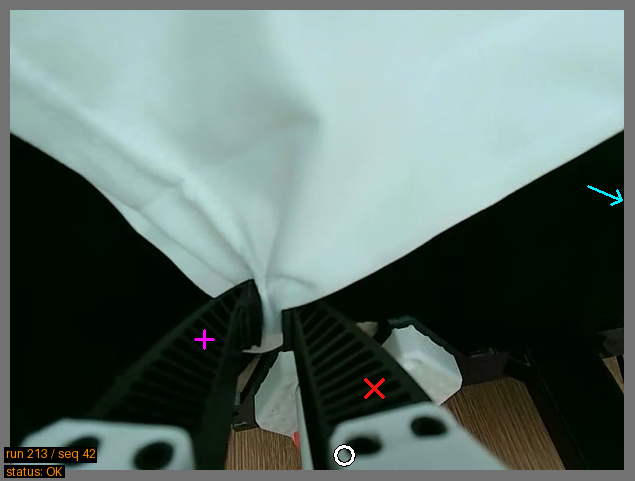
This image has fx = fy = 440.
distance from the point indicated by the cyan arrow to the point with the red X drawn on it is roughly thirteen centimetres
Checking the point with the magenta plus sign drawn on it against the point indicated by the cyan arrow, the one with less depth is the point with the magenta plus sign drawn on it.
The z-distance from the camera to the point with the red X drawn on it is ten centimetres.
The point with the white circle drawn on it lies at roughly eight centimetres from the camera.
